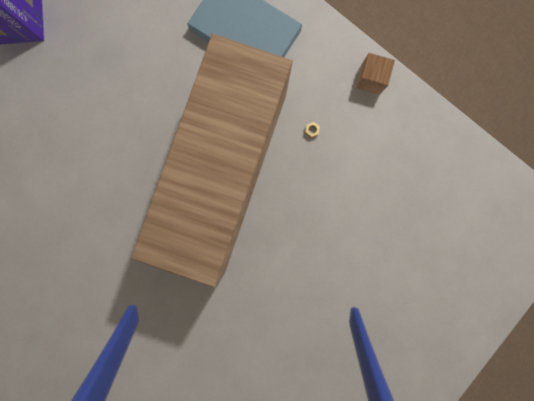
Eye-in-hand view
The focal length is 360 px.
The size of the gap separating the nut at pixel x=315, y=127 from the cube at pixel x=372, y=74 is 6 cm.
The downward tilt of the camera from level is 87 deg.
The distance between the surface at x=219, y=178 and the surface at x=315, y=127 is 13 cm.
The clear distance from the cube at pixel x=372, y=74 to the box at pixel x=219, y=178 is 7 cm.
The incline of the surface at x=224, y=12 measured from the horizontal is 0 deg.
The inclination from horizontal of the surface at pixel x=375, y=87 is 90 deg.
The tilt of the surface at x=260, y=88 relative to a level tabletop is 0 deg.
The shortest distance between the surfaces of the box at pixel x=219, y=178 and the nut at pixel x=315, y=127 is 3 cm.
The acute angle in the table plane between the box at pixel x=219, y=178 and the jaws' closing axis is 72 deg.
